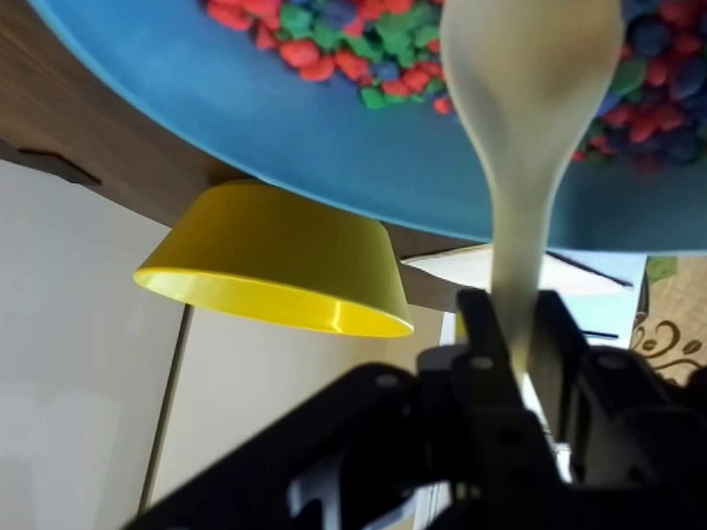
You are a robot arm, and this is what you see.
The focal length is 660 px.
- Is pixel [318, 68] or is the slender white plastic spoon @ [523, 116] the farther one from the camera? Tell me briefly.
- Pixel [318, 68] is further away.
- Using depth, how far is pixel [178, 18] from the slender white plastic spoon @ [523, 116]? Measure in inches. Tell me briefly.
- They're about 3.0 inches apart.
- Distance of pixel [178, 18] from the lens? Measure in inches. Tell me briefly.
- Maybe 5.5 inches.
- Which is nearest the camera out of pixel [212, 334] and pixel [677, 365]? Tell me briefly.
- Should be pixel [677, 365].
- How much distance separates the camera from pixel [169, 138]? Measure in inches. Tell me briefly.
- It's 14.2 inches away.
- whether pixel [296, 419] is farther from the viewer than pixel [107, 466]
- No
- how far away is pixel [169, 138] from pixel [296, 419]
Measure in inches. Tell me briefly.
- About 11.1 inches, straight-line.
